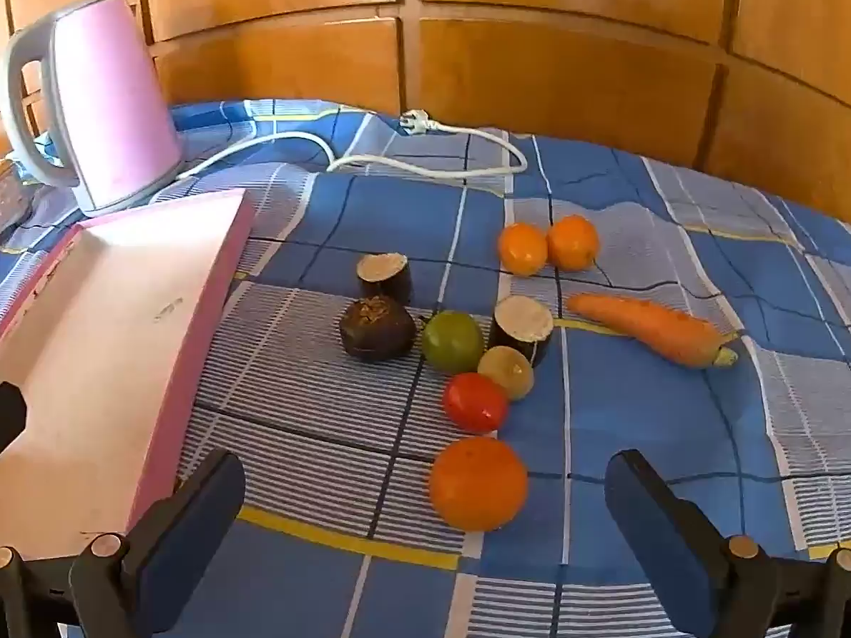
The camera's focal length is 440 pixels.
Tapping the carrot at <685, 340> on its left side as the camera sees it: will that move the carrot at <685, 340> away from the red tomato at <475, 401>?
yes
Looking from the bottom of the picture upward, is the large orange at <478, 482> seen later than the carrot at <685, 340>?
no
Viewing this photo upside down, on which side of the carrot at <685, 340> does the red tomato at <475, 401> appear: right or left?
right
